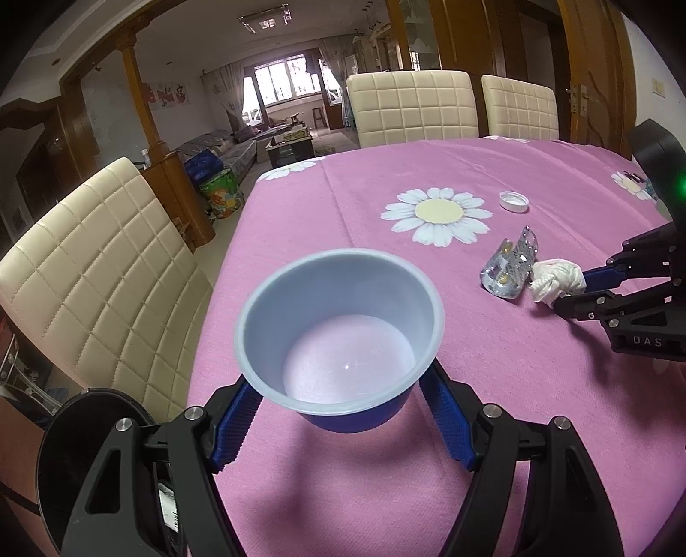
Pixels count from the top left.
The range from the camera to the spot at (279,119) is 186.5 inches.
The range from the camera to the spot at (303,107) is 183.1 inches.
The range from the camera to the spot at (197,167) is 84.3 inches.
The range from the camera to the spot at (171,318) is 17.4 inches.
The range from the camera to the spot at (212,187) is 87.8 inches.
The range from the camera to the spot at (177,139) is 117.2 inches.
